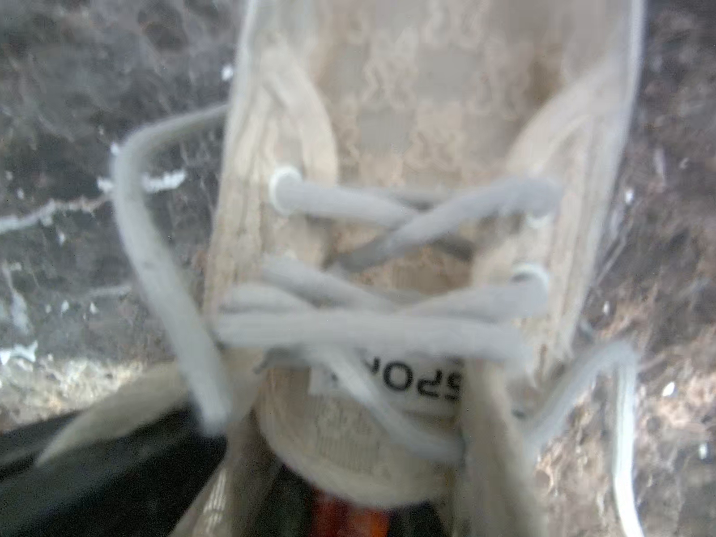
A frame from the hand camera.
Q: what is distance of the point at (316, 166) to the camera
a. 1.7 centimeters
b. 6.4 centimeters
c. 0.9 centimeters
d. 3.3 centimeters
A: b
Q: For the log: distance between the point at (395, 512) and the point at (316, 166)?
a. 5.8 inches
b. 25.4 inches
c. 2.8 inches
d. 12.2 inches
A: c
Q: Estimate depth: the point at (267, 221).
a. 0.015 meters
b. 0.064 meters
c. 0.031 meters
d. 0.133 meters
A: b
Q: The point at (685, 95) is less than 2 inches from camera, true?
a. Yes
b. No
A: b
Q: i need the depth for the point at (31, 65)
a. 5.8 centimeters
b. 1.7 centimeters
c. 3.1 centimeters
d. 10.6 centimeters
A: d
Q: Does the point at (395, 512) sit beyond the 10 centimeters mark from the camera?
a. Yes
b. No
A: b
